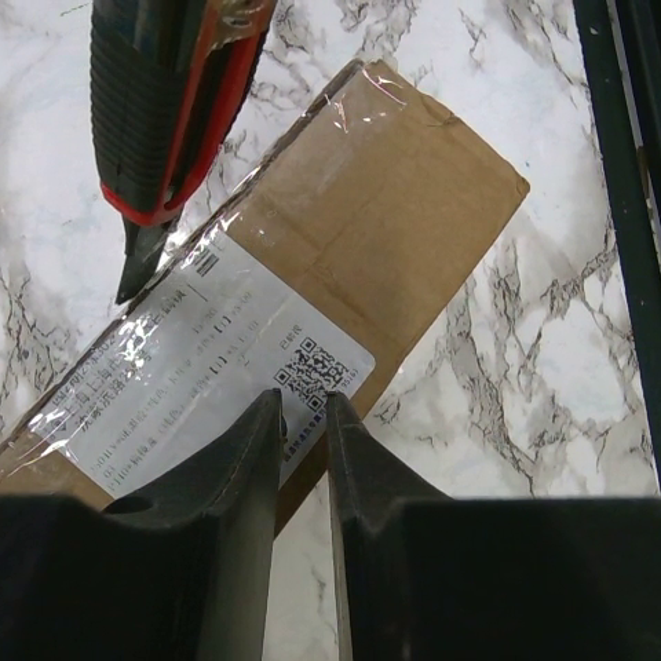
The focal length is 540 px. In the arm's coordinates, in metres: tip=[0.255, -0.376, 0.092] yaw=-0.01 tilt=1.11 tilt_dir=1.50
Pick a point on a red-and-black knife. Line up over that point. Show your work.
Red-and-black knife: at (174, 62)
Where the gripper would land: (301, 406)
Offset right in the image ≈ -0.025 m
Offset up in the image ≈ 0.041 m
Image right, in the arm's axes = (cos(yaw), sin(yaw)) = (cos(-0.01), sin(-0.01)) = (1.000, -0.010)
Image up, in the arm's axes = (-sin(yaw), cos(yaw)) = (0.010, 1.000)
Move = offset right × image right + offset up × image up = -0.025 × (1.000, -0.010) + 0.041 × (0.010, 1.000) = (-0.025, 0.041) m
Goal = tip + move = (0.255, -0.376) + (-0.025, 0.041) = (0.230, -0.335) m
Length of the move = √((-0.025)² + 0.041²) = 0.048 m
Lined up before moving (within 0.02 m)? 0.048 ≥ 0.02, so no
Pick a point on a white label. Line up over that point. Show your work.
White label: at (222, 333)
Where the gripper would land: (301, 406)
Offset right in the image ≈ -0.023 m
Offset up in the image ≈ 0.020 m
Image right, in the arm's axes = (cos(yaw), sin(yaw)) = (cos(-0.01), sin(-0.01)) = (1.000, -0.010)
Image up, in the arm's axes = (-sin(yaw), cos(yaw)) = (0.010, 1.000)
Move = offset right × image right + offset up × image up = -0.023 × (1.000, -0.010) + 0.020 × (0.010, 1.000) = (-0.023, 0.020) m
Goal = tip + move = (0.255, -0.376) + (-0.023, 0.020) = (0.232, -0.356) m
Length of the move = √((-0.023)² + 0.020²) = 0.030 m
Lined up before moving (within 0.02 m)? 0.030 ≥ 0.02, so no
